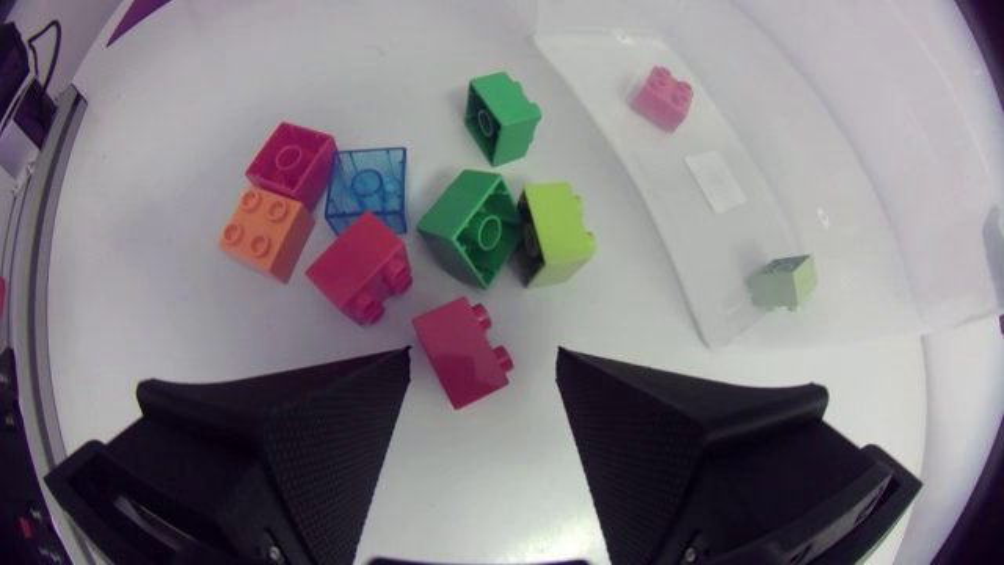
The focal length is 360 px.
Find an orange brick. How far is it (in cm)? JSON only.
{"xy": [267, 231], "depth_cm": 12.5}
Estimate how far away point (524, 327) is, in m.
0.14
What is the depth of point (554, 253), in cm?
12.3
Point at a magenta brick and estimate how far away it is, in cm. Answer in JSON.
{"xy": [291, 162], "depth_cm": 13.9}
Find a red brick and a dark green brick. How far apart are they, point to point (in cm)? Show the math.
Red brick: at (463, 350), depth ≈ 10.9 cm
Dark green brick: at (474, 226), depth ≈ 12.6 cm
Difference across the image ≈ 4.0 cm
Depth difference = 12.6 − 10.9 = 1.7 cm
Distance = √(difference across the image² + depth difference²) = √(4.0² + 1.7²) = 4.3 cm
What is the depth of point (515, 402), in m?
0.14
